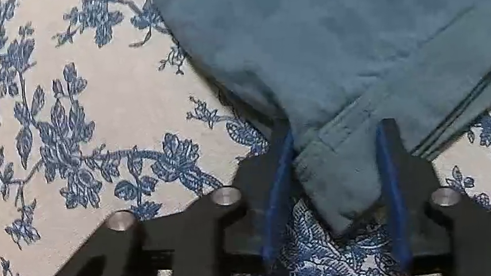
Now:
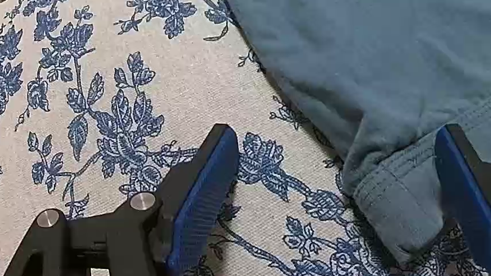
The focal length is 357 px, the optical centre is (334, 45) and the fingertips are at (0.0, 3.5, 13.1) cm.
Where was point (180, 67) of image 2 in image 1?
[108, 74]
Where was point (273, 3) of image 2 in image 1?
[199, 1]
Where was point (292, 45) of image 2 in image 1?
[218, 39]
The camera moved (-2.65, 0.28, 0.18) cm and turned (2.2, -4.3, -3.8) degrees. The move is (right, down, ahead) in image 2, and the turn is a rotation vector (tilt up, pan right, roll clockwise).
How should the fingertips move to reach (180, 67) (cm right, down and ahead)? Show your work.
Same point in image 1: (108, 74)
Lens distortion: too large to triangulate
Estimated depth ≈ 14.3 cm
Right of the camera ≈ -6.6 cm
Down from the camera ≈ 0.9 cm
Offset = (right, down, depth) - fingertips = (-6.6, 0.9, 14.3) - (0.0, 3.5, 13.1) = (-6.6, -2.6, 1.2) cm
Between the fingers? no
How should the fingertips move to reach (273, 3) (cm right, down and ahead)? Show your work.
Same point in image 1: (199, 1)
Lens distortion: too large to triangulate
Estimated depth ≈ 16.3 cm
Right of the camera = (x - centre x) · depth / focal length = (273 - 334) · 16.3 / 357 = -2.8 cm
Down from the camera = (y - centre y) · depth / focal length = (3 - 45) · 16.3 / 357 = -1.9 cm
Offset = (right, down, depth) - fingertips = (-2.8, -1.9, 16.3) - (0.0, 3.5, 13.1) = (-2.8, -5.4, 3.2) cm
Between the fingers? no
